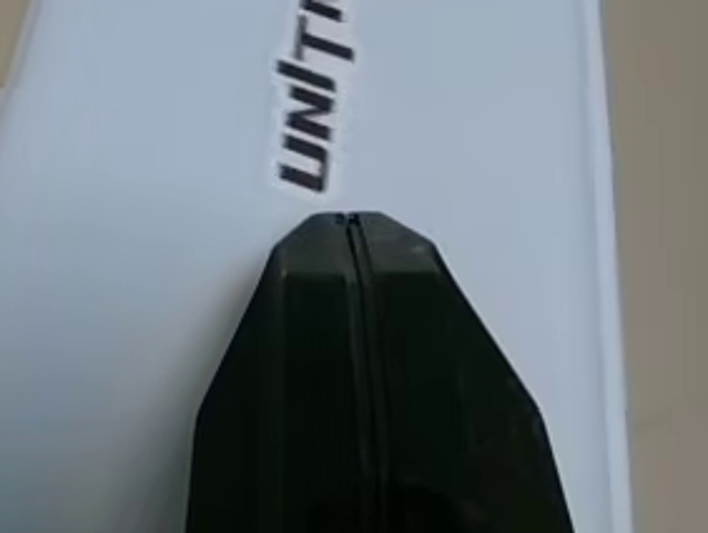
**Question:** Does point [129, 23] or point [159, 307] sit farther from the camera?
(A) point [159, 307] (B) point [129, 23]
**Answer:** B

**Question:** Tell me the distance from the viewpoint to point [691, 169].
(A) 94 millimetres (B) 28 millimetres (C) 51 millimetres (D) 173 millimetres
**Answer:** D

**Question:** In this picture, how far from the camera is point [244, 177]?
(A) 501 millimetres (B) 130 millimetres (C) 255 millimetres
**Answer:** B

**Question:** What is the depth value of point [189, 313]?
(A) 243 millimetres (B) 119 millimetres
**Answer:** B

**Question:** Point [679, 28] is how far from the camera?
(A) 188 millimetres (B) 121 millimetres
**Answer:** A

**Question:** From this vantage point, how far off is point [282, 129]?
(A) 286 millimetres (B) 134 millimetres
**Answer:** B

